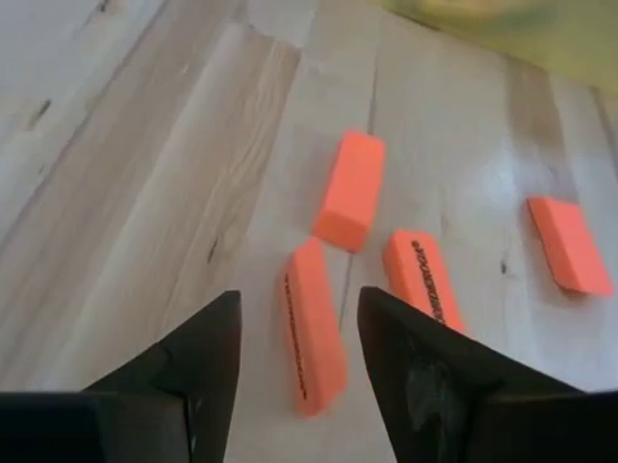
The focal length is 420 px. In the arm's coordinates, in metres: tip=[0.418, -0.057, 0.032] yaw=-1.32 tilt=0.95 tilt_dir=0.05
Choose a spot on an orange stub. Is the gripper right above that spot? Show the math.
Orange stub: at (305, 300)
Going straight down, the gripper lands at: (262, 357)
Gap right in the picture ≈ 0.010 m
Gap up in the picture ≈ 0.014 m
Picture right, in the arm's axes = (cos(yaw), sin(yaw)) = (cos(-1.32), sin(-1.32)) = (0.248, -0.969)
Picture up, in the arm's axes = (-sin(yaw), cos(yaw)) = (0.969, 0.248)
Move = gap right × picture right + gap up × picture up = 0.010 × (0.248, -0.969) + 0.014 × (0.969, 0.248) = (0.016, -0.006) m
New position = tip + move = (0.418, -0.057) + (0.016, -0.006) = (0.434, -0.063) m
Length of the move = √(0.016² + (-0.006)²) = 0.017 m
Lined up (within 0.02 m)? 0.017 < 0.02, so yes
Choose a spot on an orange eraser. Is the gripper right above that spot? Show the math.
Orange eraser: at (350, 199)
Going straight down, the gripper lands at: (262, 357)
Gap right in the picture ≈ 0.034 m
Gap up in the picture ≈ 0.066 m
Picture right, in the arm's axes = (cos(yaw), sin(yaw)) = (cos(-1.32), sin(-1.32)) = (0.248, -0.969)
Picture up, in the arm's axes = (-sin(yaw), cos(yaw)) = (0.969, 0.248)
Move = gap right × picture right + gap up × picture up = 0.034 × (0.248, -0.969) + 0.066 × (0.969, 0.248) = (0.072, -0.017) m
New position = tip + move = (0.418, -0.057) + (0.072, -0.017) = (0.490, -0.074) m
Length of the move = √(0.072² + (-0.017)²) = 0.074 m
Lined up (within 0.02 m)? 0.074 ≥ 0.02, so no
